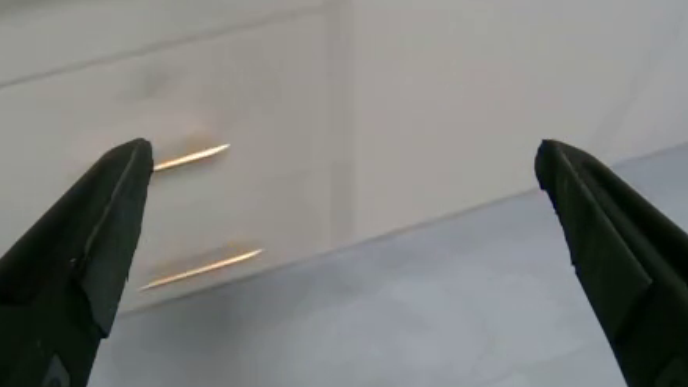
What's the depth to the spot at pixel (527, 379)? Reply in plain English. Answer: It's 87.0 centimeters away.
how much further is the spot at pixel (223, 238) than the spot at pixel (295, 0) from the cam
Reply in plain English. Answer: My estimate is 22.5 centimeters.
Which is the more faraway one, the spot at pixel (481, 190) or the spot at pixel (536, 79)? Reply in plain English. Answer: Probably the spot at pixel (481, 190).
Say the depth of the spot at pixel (622, 14). Reply in plain English. Answer: Around 58.4 centimeters.
Compute the depth of the spot at pixel (383, 298) in camera coordinates. Reply in plain English. Answer: 92.6 centimeters from the camera.
How far do you reckon the spot at pixel (622, 14) is from the spot at pixel (481, 190)? Reply in plain English. Answer: Roughly 31.2 centimeters in a straight line.
